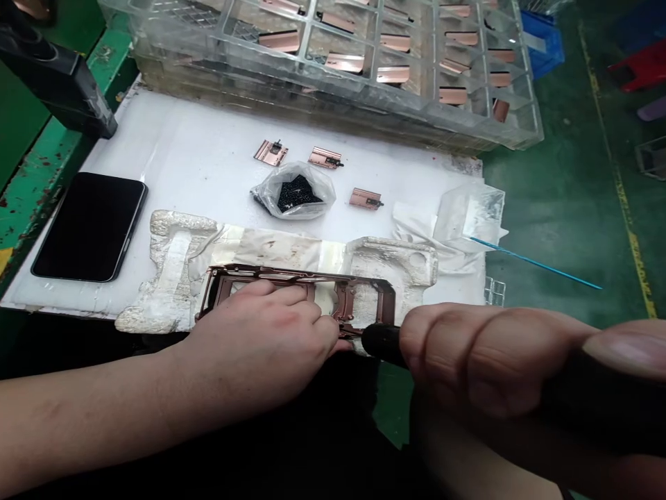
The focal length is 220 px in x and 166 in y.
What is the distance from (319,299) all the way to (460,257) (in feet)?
0.77

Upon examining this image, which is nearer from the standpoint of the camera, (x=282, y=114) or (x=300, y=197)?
(x=300, y=197)

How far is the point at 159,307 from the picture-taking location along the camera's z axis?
0.647 feet

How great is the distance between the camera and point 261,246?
25.5 cm

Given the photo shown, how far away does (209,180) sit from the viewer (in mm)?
263

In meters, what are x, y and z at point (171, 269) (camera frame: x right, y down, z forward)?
(-0.179, 0.029, 0.211)

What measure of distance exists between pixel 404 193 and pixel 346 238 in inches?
5.72

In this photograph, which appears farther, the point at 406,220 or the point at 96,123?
the point at 406,220

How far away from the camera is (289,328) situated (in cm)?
14.5

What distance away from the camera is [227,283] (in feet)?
0.75

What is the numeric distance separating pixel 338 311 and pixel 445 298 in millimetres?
184

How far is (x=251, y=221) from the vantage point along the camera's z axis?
27.4cm

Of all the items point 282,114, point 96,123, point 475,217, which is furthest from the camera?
point 475,217

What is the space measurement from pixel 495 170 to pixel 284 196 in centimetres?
211.8

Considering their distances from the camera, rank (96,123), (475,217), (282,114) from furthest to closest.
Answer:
(475,217) > (282,114) > (96,123)

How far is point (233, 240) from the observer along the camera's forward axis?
24.1 centimetres

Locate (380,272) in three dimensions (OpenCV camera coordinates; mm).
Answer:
(54, 35, 281)

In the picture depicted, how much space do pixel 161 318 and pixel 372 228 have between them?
0.997 ft

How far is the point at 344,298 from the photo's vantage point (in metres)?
0.25

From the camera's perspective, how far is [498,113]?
37.6 cm

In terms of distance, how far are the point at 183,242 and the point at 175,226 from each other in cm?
2.8

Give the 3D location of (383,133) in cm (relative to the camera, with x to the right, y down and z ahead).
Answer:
(7.7, -25.0, 38.5)

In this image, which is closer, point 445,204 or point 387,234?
point 387,234
